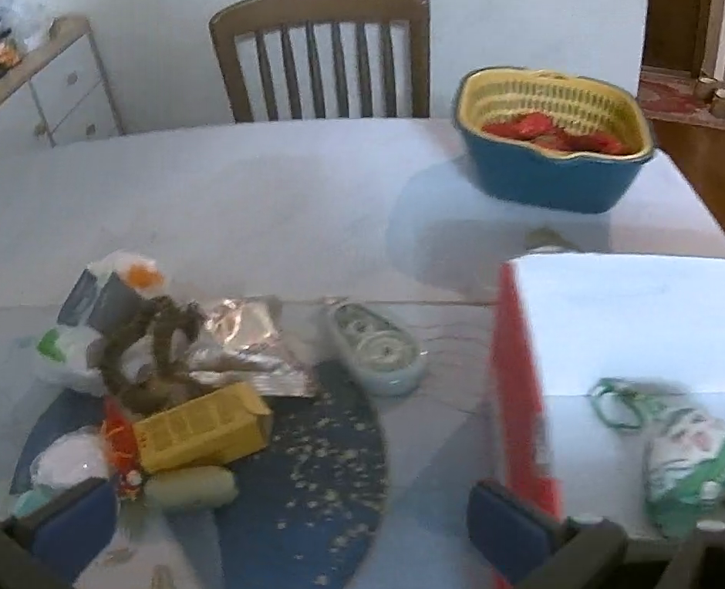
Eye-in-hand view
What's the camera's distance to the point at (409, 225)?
48.6 cm.
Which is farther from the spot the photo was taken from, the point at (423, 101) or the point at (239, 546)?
The point at (423, 101).
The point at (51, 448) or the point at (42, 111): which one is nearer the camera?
The point at (51, 448).
